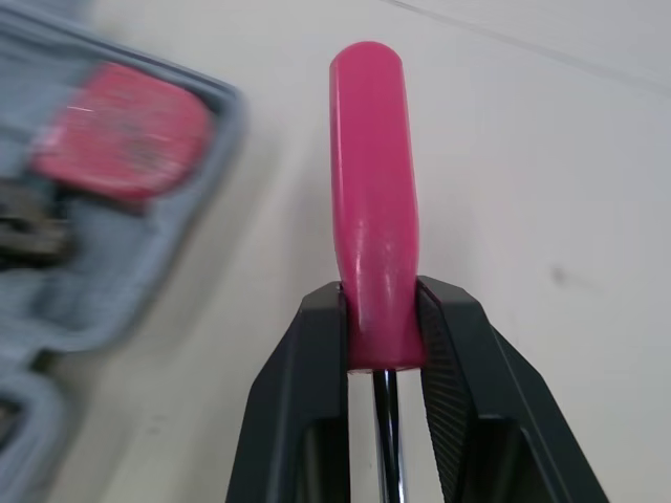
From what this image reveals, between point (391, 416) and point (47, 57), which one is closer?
point (391, 416)

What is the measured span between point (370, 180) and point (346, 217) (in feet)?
0.038

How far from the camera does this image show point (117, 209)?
0.525 ft

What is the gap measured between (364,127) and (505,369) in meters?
0.069

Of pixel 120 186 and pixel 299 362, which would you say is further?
pixel 120 186

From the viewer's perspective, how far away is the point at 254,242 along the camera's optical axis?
6.81 inches

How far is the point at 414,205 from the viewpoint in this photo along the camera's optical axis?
101 mm

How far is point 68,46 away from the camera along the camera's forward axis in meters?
0.193

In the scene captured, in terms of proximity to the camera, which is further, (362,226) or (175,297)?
(175,297)

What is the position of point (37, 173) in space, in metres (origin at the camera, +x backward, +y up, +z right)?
(-0.161, 0.033, -0.119)

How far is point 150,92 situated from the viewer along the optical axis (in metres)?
0.171

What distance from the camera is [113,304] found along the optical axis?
143mm

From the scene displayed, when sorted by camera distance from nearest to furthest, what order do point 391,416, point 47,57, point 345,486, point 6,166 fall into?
1. point 345,486
2. point 391,416
3. point 6,166
4. point 47,57

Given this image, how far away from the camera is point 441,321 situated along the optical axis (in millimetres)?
73

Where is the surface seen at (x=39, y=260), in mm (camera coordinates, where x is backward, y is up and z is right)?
(-140, -2, -103)

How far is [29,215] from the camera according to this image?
0.493 ft

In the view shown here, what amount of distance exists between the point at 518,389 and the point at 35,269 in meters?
0.157

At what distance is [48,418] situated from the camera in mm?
124

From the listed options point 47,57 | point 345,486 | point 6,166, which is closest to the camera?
point 345,486

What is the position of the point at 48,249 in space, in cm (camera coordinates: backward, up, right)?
(-14.1, 0.2, -10.0)

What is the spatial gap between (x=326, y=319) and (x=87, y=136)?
13.9cm

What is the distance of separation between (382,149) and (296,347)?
5.8cm
